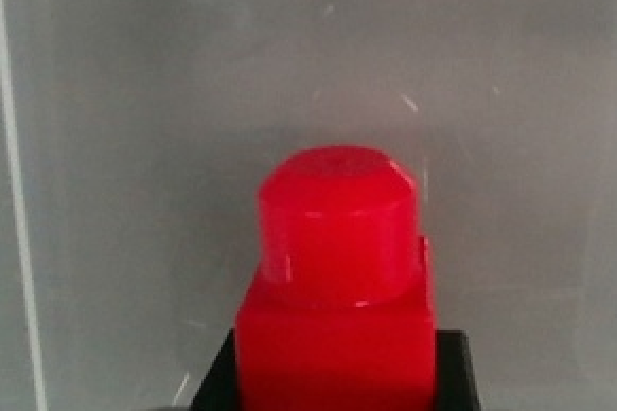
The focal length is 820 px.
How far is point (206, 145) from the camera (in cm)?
16.2
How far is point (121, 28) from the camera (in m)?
0.156
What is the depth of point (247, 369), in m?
0.128
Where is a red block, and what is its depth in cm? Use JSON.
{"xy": [333, 356], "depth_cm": 12.7}
